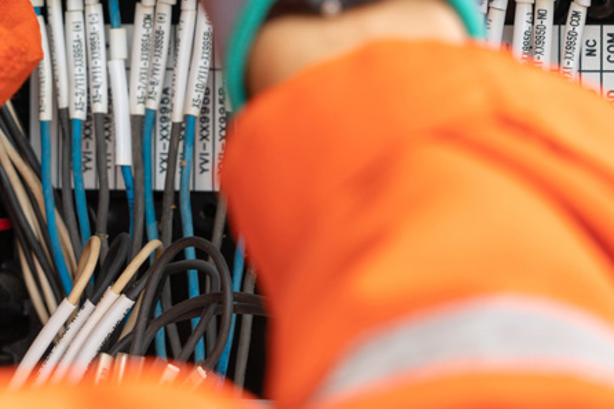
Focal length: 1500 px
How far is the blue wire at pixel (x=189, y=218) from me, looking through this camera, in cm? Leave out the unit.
45.2
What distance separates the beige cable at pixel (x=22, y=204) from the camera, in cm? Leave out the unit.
45.7
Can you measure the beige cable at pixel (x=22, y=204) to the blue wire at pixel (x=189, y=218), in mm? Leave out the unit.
51
